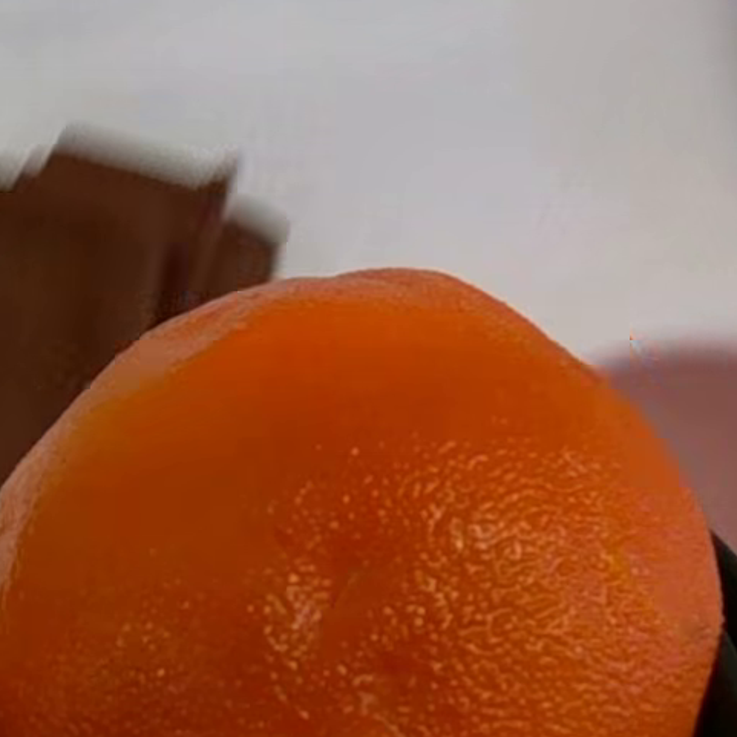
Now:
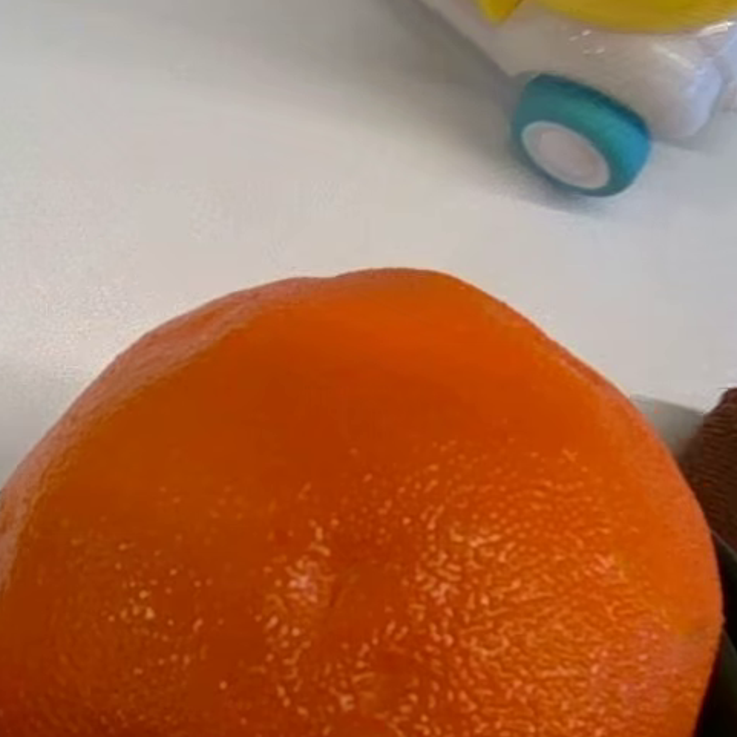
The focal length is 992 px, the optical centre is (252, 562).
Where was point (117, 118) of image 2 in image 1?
out of view
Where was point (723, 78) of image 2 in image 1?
out of view
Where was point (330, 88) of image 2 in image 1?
out of view
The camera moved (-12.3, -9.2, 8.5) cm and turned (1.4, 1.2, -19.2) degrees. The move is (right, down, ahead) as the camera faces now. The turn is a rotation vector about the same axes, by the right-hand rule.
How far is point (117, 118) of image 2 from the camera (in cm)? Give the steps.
Same point in image 1: out of view, so can't triangulate
Estimated depth ≈ 17.8 cm
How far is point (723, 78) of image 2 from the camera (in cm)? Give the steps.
Same point in image 1: out of view, so can't triangulate
Estimated depth ≈ 15.7 cm
